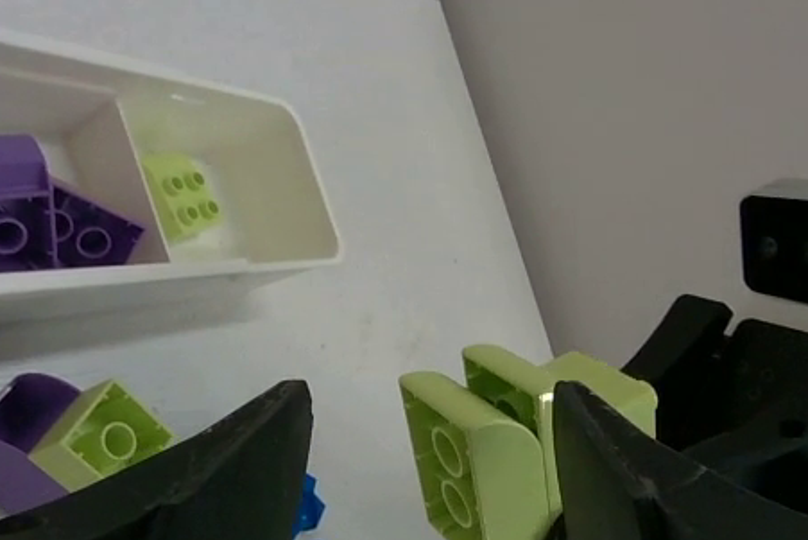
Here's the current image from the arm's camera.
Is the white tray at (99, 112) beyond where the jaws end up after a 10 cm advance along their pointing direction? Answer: Yep.
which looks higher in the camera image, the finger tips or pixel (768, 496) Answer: The finger tips.
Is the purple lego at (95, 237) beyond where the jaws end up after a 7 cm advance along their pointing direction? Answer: Yep.
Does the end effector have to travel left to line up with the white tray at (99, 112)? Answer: Yep.
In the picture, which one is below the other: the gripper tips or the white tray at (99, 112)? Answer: The gripper tips.
